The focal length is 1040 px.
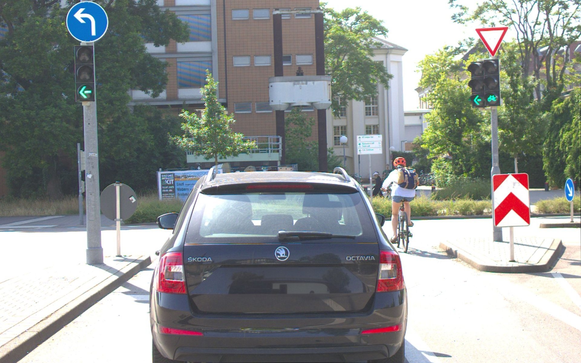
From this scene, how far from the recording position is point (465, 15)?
69074 mm

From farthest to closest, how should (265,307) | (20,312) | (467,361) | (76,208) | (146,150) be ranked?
(146,150) > (76,208) > (20,312) > (467,361) > (265,307)

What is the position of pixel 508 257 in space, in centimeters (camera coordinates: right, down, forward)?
(325, 118, 1537)

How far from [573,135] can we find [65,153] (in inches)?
1174

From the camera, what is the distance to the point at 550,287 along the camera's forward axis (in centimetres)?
1299

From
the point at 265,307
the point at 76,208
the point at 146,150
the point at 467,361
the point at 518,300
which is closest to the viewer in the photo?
the point at 265,307

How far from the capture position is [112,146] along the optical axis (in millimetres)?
54163

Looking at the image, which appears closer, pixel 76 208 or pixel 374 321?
pixel 374 321

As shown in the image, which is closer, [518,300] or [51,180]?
[518,300]

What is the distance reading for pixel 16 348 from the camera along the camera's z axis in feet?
26.6

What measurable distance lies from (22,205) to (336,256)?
50.5 metres

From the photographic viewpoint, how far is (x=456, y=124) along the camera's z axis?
79.4 meters

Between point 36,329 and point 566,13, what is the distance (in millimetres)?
68775

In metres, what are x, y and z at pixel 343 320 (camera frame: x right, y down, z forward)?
(0.33, 0.85, 6.24)

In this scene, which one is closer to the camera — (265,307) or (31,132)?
(265,307)

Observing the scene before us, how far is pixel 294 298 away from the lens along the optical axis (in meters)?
6.27

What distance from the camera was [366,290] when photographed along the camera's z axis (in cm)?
626

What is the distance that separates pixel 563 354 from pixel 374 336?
2.84m

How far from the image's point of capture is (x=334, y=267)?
6.24 meters

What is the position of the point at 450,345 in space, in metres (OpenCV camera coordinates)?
(1.38, 1.42, 8.84)

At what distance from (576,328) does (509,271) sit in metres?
4.80

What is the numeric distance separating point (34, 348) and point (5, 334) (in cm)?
51

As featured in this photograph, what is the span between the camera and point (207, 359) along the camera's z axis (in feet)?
20.5
